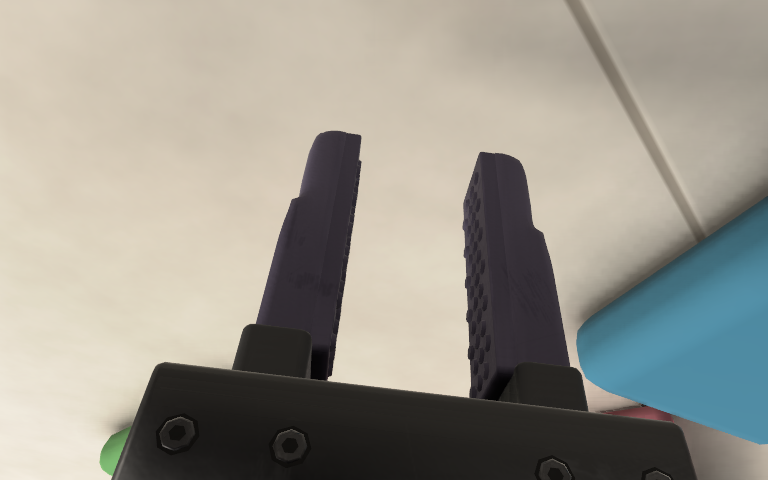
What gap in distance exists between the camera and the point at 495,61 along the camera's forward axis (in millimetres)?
159

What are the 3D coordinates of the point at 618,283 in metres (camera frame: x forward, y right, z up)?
(0.229, 0.097, -0.018)

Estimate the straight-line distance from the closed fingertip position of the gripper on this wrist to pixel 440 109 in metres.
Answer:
0.05

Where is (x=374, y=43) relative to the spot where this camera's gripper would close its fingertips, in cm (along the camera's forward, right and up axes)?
(2.8, -1.0, 4.0)

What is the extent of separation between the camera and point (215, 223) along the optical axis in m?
0.22

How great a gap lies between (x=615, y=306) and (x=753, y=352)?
4.8cm

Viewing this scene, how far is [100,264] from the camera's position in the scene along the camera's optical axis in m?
0.24

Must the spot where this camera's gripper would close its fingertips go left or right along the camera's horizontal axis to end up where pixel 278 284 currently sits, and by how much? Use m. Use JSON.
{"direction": "left", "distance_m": 0.025}

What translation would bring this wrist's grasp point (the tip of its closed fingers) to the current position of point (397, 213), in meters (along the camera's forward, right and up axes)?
(0.078, -0.002, -0.006)

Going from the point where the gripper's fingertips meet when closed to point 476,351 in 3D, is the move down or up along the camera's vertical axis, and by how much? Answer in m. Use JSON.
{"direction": "down", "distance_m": 0.037}

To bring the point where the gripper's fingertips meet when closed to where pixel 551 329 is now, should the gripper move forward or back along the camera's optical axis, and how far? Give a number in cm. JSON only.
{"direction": "back", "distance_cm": 3.7}

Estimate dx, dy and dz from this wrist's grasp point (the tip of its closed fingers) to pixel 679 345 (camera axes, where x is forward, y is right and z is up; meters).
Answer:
(0.071, 0.099, -0.054)

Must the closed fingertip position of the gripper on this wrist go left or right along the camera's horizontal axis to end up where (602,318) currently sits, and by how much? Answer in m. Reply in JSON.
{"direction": "right", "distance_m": 0.083}

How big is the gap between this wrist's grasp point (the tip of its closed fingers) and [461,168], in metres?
0.06

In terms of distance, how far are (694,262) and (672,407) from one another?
73 millimetres

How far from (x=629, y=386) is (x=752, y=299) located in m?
0.06

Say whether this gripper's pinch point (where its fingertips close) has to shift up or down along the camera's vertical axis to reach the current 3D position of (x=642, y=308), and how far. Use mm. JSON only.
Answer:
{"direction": "down", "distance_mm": 42}

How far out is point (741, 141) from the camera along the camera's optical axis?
0.569ft

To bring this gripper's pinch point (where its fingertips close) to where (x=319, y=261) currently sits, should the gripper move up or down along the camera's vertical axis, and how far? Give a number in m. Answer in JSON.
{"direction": "down", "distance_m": 0.020}

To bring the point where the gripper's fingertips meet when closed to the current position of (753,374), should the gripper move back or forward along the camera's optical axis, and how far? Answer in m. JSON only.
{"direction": "forward", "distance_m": 0.079}
